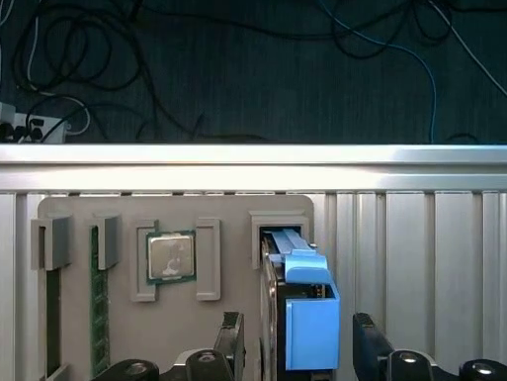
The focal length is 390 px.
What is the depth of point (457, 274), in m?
0.313
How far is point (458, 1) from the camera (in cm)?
116.9
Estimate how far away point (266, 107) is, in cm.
114.6
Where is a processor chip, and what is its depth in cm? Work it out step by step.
Position in the image: (171, 249)
Endpoints: (170, 233), (170, 280)
Size in the image = 280 - 233 = 47 px
Real size: about 3.5 cm
Distance = focal length * real size / size in the image = 390 * 3.5 / 47 = 29.0 cm
